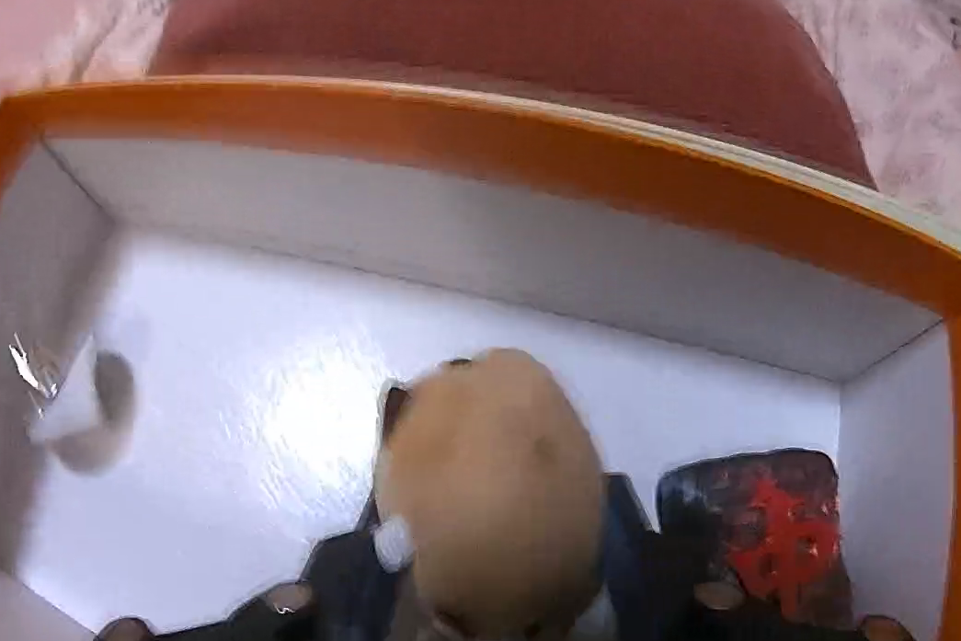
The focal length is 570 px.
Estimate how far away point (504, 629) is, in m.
0.092
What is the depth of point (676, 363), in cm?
13.5
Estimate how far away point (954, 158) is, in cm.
26.1
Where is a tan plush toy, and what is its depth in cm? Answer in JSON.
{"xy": [488, 469], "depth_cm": 9.4}
